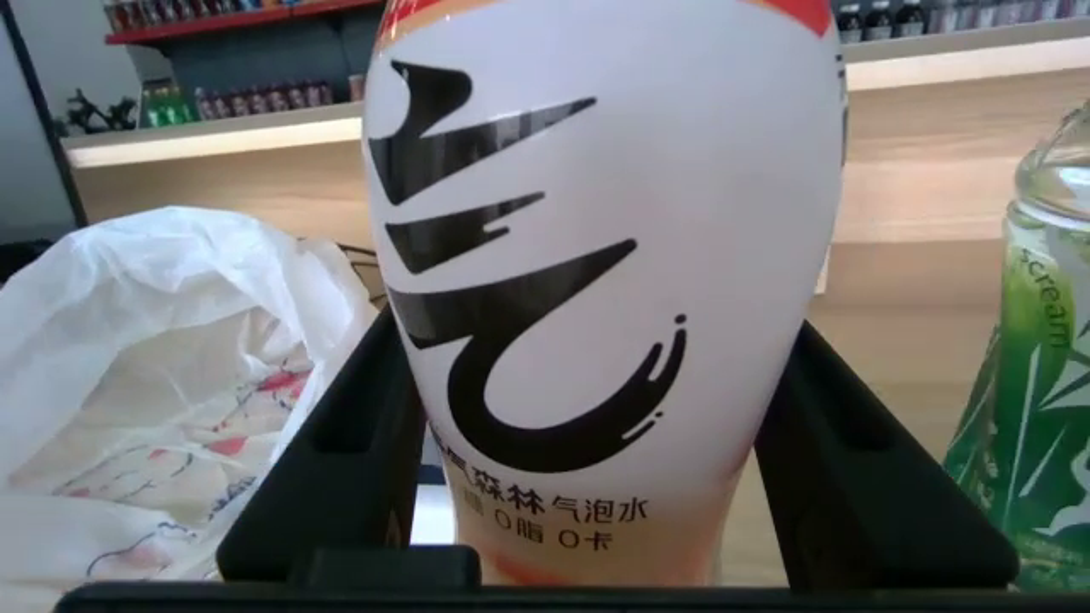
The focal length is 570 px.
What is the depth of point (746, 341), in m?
0.08
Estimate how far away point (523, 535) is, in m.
0.09
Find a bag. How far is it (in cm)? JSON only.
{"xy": [188, 317], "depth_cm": 47.9}
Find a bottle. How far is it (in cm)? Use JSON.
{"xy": [600, 290], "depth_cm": 6.8}
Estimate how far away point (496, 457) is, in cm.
8.5
